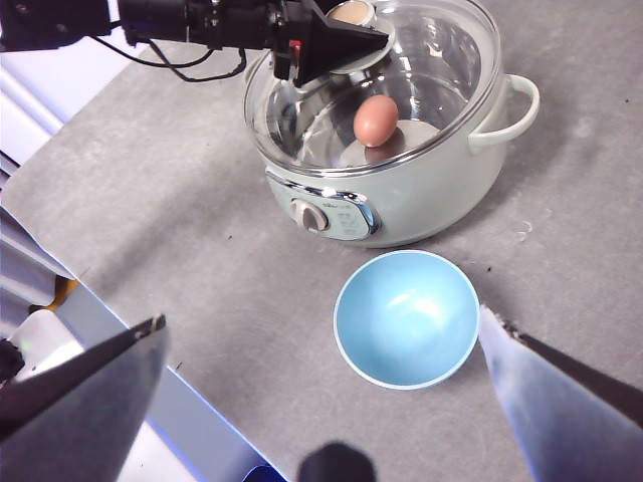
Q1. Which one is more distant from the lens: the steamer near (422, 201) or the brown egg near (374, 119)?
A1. the brown egg

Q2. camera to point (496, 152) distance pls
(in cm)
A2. ~41.7cm

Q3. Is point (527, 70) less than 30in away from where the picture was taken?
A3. yes

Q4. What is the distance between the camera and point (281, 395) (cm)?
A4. ~42.4cm

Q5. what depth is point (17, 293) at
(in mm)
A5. ~1535mm

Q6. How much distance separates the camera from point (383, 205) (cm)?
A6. ~38.6cm

